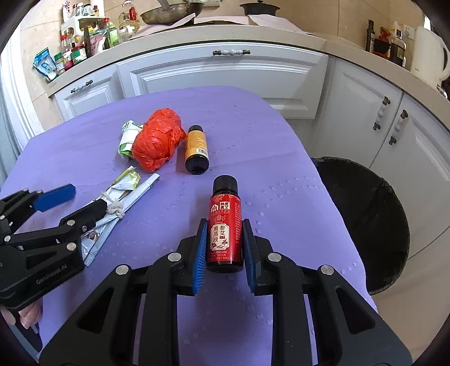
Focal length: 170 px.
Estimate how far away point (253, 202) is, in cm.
14.5
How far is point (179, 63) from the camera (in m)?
0.448
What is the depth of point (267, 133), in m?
0.213
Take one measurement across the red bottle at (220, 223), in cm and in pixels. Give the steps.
Physical span ≈ 2.1 cm
Opposite edges: (208, 223), (241, 223)
Span in pixels = 241 - 208 = 33 px
